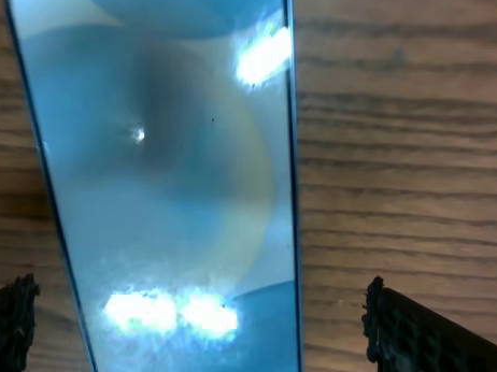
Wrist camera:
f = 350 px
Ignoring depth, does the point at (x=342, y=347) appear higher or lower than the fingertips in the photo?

In the photo, the point at (x=342, y=347) appears lower than the fingertips.

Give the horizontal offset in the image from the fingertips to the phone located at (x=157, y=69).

My estimate is 12 mm left.

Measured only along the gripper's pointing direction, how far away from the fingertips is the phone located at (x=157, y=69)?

The phone located at (x=157, y=69) is 33 mm ahead.

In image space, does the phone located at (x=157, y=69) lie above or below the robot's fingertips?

In the frame, the phone located at (x=157, y=69) is above the robot's fingertips.

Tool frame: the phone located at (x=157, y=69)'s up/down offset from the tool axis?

Should be 56 mm up.

